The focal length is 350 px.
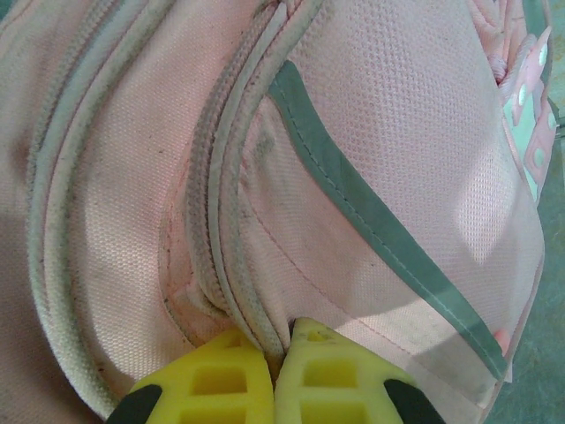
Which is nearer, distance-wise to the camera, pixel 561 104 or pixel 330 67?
pixel 330 67

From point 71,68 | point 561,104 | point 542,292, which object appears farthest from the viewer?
point 561,104

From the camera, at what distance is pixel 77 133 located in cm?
7.1

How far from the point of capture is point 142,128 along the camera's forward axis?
0.07m

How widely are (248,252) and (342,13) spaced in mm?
57

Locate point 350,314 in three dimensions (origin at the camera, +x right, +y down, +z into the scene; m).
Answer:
(0.021, 0.029, 0.101)

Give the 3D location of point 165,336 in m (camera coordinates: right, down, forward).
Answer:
(-0.027, 0.030, 0.084)

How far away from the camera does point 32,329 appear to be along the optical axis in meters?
0.09

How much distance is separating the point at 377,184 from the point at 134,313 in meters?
0.07

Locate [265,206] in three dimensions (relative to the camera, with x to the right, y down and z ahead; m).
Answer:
(-0.003, -0.002, 0.080)

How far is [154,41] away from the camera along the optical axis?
7.3cm

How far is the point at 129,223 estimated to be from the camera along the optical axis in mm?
77

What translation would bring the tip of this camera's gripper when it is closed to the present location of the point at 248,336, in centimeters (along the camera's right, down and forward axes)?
(-0.8, -0.6, -1.4)

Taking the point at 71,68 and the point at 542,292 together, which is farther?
the point at 542,292

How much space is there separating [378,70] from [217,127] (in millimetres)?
42

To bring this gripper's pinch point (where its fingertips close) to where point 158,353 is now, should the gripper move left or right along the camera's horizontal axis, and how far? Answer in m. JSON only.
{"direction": "left", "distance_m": 0.031}

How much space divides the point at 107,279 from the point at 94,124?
3.4 cm

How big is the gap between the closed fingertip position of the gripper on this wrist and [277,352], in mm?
20

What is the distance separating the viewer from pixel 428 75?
3.64 inches

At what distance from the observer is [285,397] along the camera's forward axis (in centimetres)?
5.8

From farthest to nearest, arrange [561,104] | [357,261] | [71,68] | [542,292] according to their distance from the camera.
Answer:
[561,104], [542,292], [357,261], [71,68]

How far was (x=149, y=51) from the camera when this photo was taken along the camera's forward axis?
0.07 meters

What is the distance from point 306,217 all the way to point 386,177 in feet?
0.08

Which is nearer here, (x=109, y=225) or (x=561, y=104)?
(x=109, y=225)

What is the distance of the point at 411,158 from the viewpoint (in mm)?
96

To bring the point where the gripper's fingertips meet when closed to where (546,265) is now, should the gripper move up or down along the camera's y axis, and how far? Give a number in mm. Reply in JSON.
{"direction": "down", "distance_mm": 37}

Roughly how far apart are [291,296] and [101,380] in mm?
50
